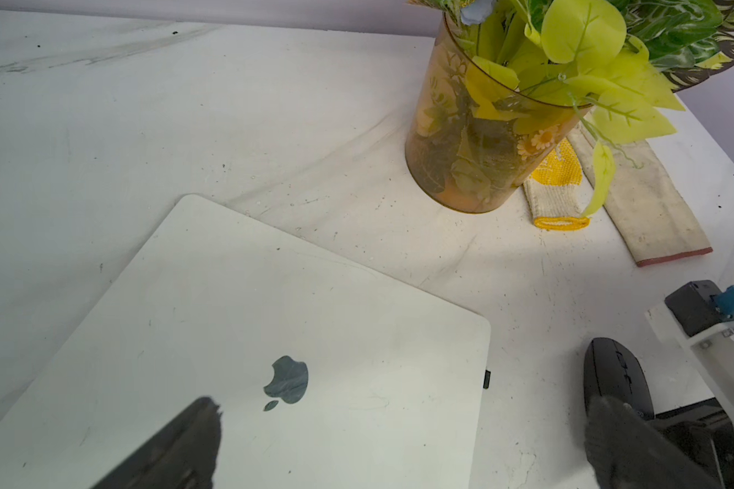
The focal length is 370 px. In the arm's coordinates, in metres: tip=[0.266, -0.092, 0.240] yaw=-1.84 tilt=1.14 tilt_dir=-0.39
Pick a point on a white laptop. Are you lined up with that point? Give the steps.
White laptop: at (344, 457)
Where the gripper would land if lowered straight down: (332, 476)
Offset right in the image ≈ 0.006 m
Offset up in the image ≈ 0.011 m
Image right, in the arm's axes = (cos(yaw), sin(yaw)) = (cos(-1.84), sin(-1.84)) = (-0.266, -0.964)
Image up, in the arm's axes = (-sin(yaw), cos(yaw)) = (0.964, -0.266)
Move = offset right * image right + offset up * image up = 0.006 * (-0.266, -0.964) + 0.011 * (0.964, -0.266) = (0.009, -0.009) m
New position = tip + move = (0.266, -0.092) + (0.009, -0.009) = (0.275, -0.101) m
Length of the move = sqrt(0.009^2 + (-0.009)^2) = 0.013 m
Lined up (within 0.02 m)? 0.013 < 0.02, so yes
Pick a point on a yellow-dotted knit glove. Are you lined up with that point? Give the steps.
Yellow-dotted knit glove: at (549, 187)
Where the gripper would land if lowered straight down: (332, 476)
Offset right in the image ≈ 0.236 m
Offset up in the image ≈ 0.291 m
Image right, in the arm's axes = (cos(yaw), sin(yaw)) = (cos(-1.84), sin(-1.84)) = (-0.266, -0.964)
Image up, in the arm's axes = (-sin(yaw), cos(yaw)) = (0.964, -0.266)
Move = offset right * image right + offset up * image up = 0.236 * (-0.266, -0.964) + 0.291 * (0.964, -0.266) = (0.218, -0.305) m
New position = tip + move = (0.266, -0.092) + (0.218, -0.305) = (0.484, -0.397) m
Length of the move = sqrt(0.218^2 + (-0.305)^2) = 0.375 m
Lined up (within 0.02 m)? 0.375 >= 0.02, so no
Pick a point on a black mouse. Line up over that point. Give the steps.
Black mouse: at (615, 377)
Where the gripper would land if lowered straight down: (332, 476)
Offset right in the image ≈ 0.243 m
Offset up in the image ≈ 0.073 m
Image right, in the arm's axes = (cos(yaw), sin(yaw)) = (cos(-1.84), sin(-1.84)) = (-0.266, -0.964)
Image up, in the arm's axes = (-sin(yaw), cos(yaw)) = (0.964, -0.266)
Move = offset right * image right + offset up * image up = 0.243 * (-0.266, -0.964) + 0.073 * (0.964, -0.266) = (0.006, -0.254) m
New position = tip + move = (0.266, -0.092) + (0.006, -0.254) = (0.272, -0.346) m
Length of the move = sqrt(0.006^2 + (-0.254)^2) = 0.254 m
Lined up before the move (within 0.02 m)? 0.254 >= 0.02, so no
